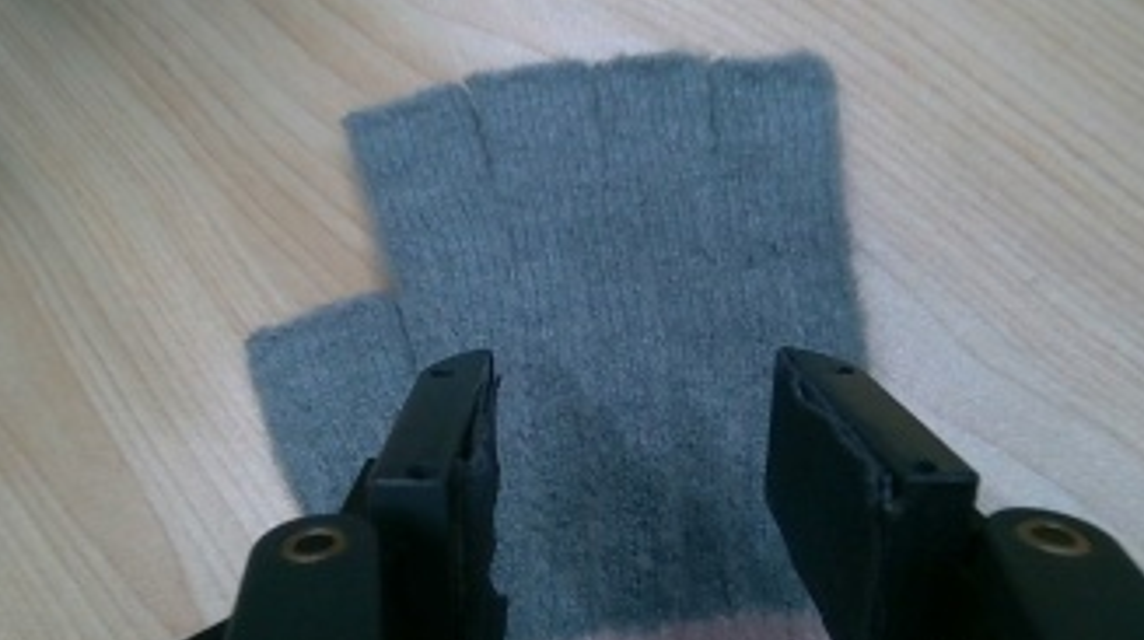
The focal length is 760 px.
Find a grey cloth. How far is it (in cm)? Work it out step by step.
Position in the image: (603, 197)
Endpoints: (257, 387), (858, 321)
Span in the image = sqrt((858 - 257)^2 + (387 - 321)^2) = 605 px
Real span: about 11.0 cm
Depth = focal length * real span / span in the image = 760 * 11.0 / 605 = 13.8 cm
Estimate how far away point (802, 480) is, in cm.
8.9
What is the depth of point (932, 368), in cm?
13.5
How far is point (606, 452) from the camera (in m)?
0.115
